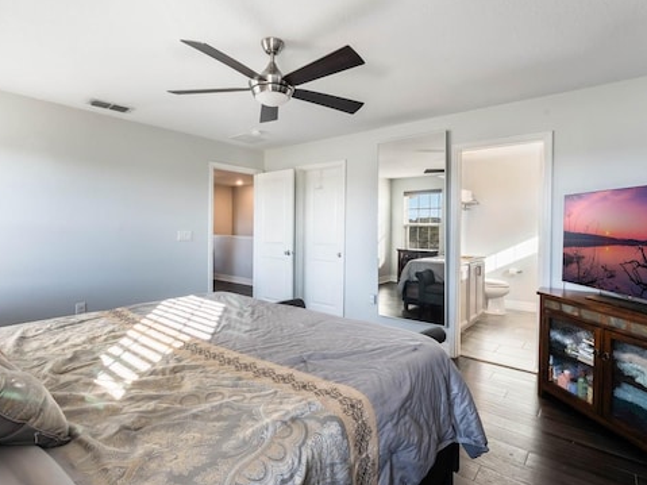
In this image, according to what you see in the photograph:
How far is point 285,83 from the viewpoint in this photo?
2.04 m

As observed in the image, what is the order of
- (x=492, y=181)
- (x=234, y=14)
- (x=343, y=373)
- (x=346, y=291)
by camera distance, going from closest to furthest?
(x=343, y=373)
(x=234, y=14)
(x=346, y=291)
(x=492, y=181)

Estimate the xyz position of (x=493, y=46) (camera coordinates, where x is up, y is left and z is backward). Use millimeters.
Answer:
(1260, -1094, -2229)

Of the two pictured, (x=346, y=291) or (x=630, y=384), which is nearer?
(x=630, y=384)

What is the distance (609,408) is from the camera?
228cm

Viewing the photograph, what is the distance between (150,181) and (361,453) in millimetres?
3855

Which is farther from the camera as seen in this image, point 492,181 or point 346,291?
point 492,181

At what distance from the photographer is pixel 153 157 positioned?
13.5 ft

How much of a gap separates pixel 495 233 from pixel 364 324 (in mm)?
4509

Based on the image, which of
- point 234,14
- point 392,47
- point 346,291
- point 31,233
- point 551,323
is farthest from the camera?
point 346,291

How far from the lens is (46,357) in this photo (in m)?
1.63

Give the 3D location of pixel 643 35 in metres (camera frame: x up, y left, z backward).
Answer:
(1.24, -1.92, -2.07)

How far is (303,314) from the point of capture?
7.94 ft

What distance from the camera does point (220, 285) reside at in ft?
25.0

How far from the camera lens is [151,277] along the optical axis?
418 cm

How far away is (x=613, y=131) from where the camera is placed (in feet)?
9.09

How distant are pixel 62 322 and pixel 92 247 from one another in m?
1.76

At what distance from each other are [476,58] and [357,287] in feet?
9.33

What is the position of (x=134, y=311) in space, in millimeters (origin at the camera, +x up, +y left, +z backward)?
(-461, 1279, -2452)

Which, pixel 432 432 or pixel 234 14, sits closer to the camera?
pixel 432 432

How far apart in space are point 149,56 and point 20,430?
2.34m

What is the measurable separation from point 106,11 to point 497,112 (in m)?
3.19

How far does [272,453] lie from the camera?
101cm
